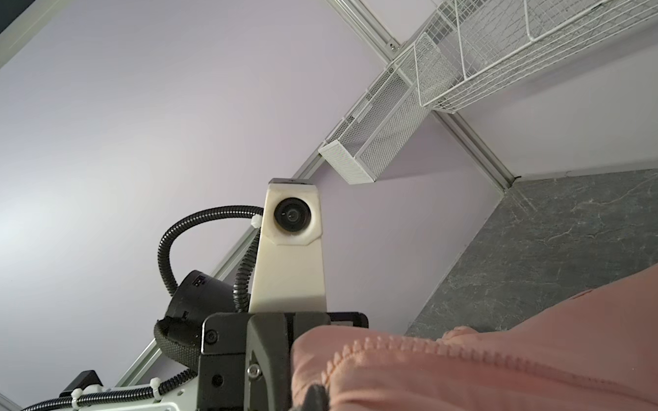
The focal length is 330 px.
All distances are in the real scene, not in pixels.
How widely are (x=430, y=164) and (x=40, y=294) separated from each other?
854mm

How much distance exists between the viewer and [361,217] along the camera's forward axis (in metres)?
0.761

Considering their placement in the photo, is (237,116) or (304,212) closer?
(304,212)

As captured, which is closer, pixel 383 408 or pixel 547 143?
pixel 383 408

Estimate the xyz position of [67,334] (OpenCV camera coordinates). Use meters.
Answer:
(-0.503, 0.233, 0.625)

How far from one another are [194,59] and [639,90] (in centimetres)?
76.7

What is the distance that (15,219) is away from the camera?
2.017 ft

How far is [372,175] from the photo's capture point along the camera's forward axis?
0.608 metres

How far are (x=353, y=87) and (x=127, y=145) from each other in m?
0.490

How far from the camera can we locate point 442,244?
80.3cm

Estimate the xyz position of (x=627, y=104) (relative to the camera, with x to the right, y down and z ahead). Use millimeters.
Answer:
(454, -143, 509)

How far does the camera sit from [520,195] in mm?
729

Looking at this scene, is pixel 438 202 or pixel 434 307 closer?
pixel 434 307

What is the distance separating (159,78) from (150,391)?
57.2 centimetres

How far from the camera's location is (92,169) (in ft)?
2.116

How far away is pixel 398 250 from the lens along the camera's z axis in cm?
77.6

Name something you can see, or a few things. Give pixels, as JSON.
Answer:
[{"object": "jacket", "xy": [565, 389]}]

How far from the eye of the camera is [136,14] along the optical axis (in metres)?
0.670
